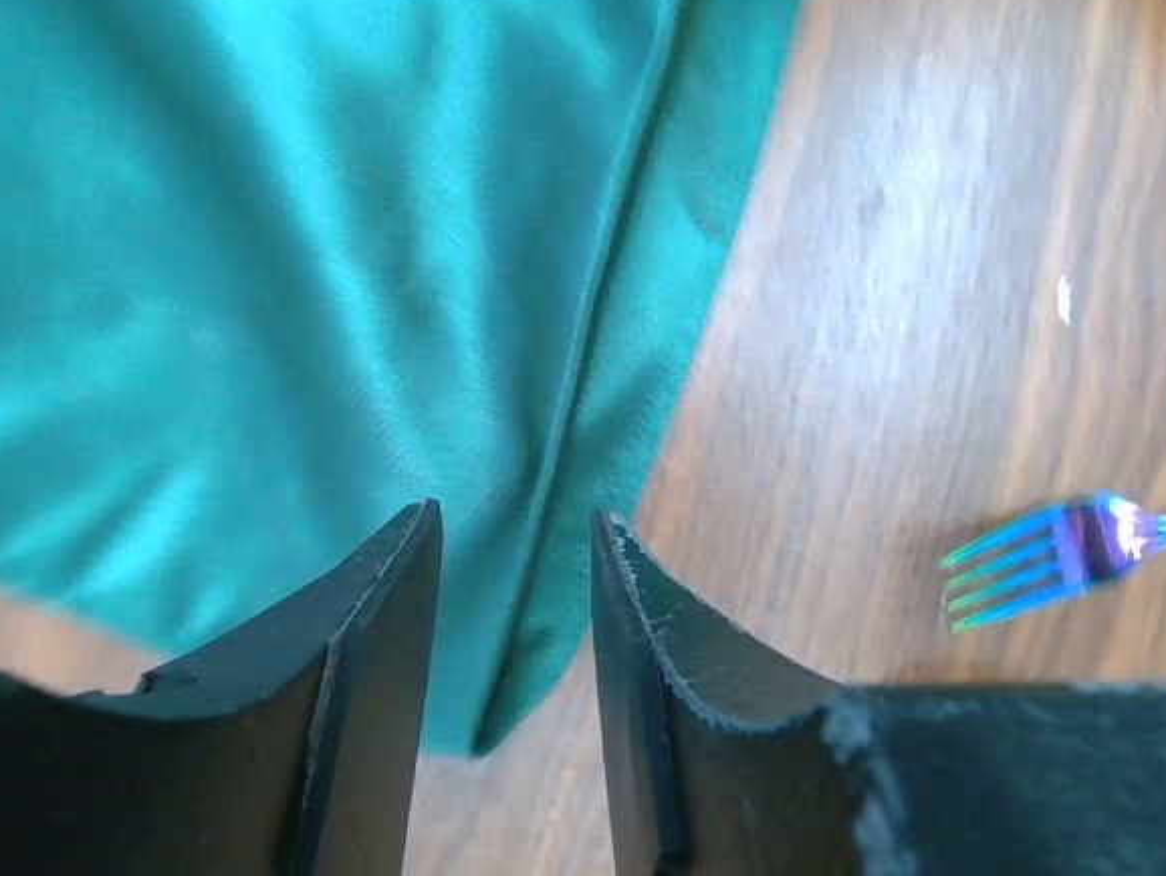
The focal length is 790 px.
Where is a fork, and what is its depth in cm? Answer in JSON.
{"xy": [1066, 548], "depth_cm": 19.9}
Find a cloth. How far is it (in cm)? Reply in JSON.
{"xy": [313, 219], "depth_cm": 21.2}
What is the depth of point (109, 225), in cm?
21.6
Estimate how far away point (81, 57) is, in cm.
21.5
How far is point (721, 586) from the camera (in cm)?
20.9
